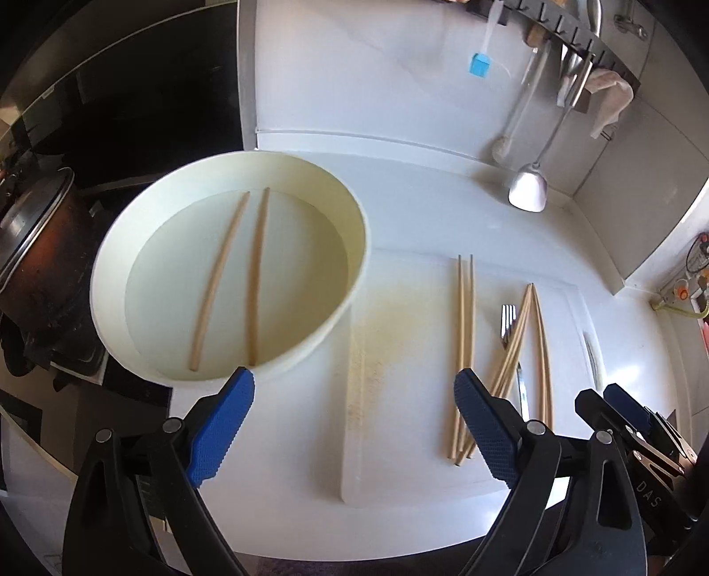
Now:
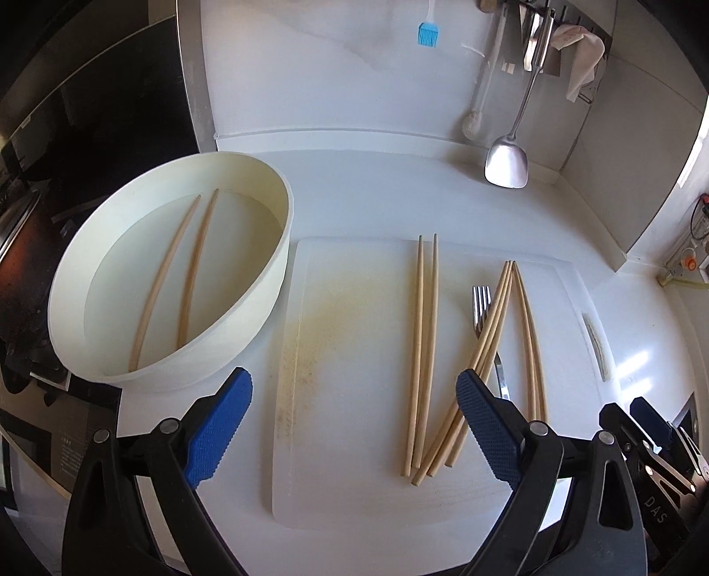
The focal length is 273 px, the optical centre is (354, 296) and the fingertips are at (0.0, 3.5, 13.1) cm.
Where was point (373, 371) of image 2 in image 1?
[426, 373]
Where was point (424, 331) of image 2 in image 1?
[465, 341]
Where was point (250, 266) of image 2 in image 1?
[315, 272]
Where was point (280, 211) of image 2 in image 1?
[344, 222]
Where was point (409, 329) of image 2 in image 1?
[453, 338]
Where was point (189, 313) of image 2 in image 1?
[257, 314]
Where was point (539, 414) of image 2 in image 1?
[546, 415]
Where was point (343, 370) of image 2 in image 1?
[403, 371]
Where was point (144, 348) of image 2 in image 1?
[205, 347]
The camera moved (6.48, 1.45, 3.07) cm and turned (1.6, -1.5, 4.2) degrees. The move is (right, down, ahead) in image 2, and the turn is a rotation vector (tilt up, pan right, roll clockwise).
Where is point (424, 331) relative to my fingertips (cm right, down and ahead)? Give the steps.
In image 1: (465, 341)
Lens distortion: too large to triangulate
Depth ≈ 23.1 cm
Right of the camera ≈ 6.1 cm
Down from the camera ≈ 3.1 cm
Offset = (right, down, depth) - fingertips = (6.1, 3.1, 23.1) - (0.0, 3.5, 13.1) = (6.1, -0.4, 10.0) cm
Is that point where the fingertips would close? no
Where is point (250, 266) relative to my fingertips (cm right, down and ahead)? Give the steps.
In image 1: (315, 272)
Lens distortion: too large to triangulate
Depth ≈ 24.4 cm
Right of the camera ≈ -9.9 cm
Down from the camera ≈ -2.9 cm
Offset = (right, down, depth) - fingertips = (-9.9, -2.9, 24.4) - (0.0, 3.5, 13.1) = (-9.9, -6.4, 11.3) cm
Is that point where the fingertips would close? no
